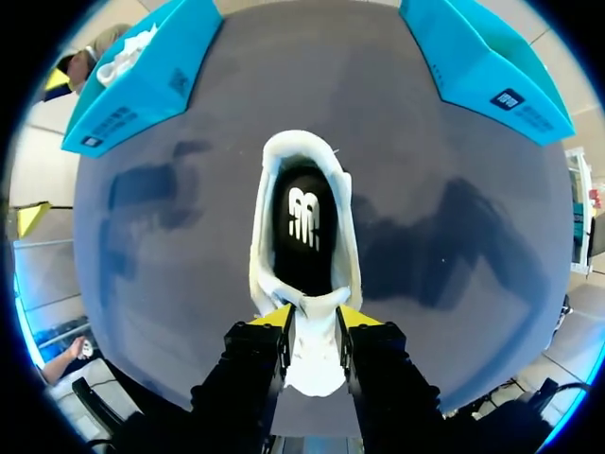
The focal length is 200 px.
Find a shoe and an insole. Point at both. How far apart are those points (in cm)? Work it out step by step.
Shoe: at (303, 250), depth ≈ 19.0 cm
Insole: at (305, 218), depth ≈ 18.8 cm
Offset across the image ≈ 3.1 cm
Depth offset = 19.0 − 18.8 = 0.2 cm
Straight-line distance = √(offset across the image² + depth offset²) = √(3.1² + 0.2²) = 3.1 cm
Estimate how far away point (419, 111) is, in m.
0.22
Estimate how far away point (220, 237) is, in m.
0.24
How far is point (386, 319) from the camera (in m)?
0.23
